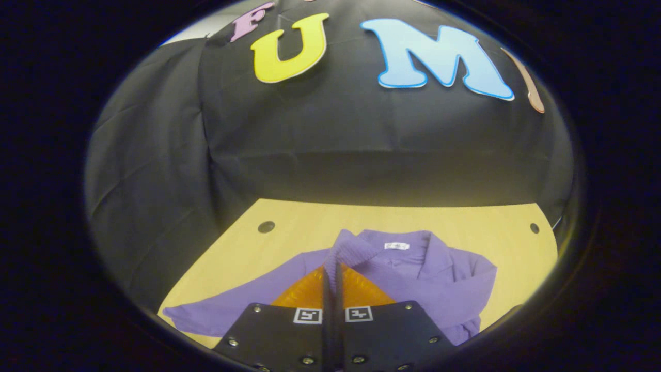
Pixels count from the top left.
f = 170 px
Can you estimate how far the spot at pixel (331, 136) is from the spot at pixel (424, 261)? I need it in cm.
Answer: Roughly 39.6 centimeters in a straight line.
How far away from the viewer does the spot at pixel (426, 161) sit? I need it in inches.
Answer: The spot at pixel (426, 161) sits about 14.0 inches away.
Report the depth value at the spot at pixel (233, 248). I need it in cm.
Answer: Estimated at 36.5 centimeters.
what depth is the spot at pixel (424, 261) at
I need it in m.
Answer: Roughly 0.259 meters.
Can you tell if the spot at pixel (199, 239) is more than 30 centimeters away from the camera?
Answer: Yes.
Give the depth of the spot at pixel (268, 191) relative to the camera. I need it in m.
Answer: 0.595 meters from the camera.
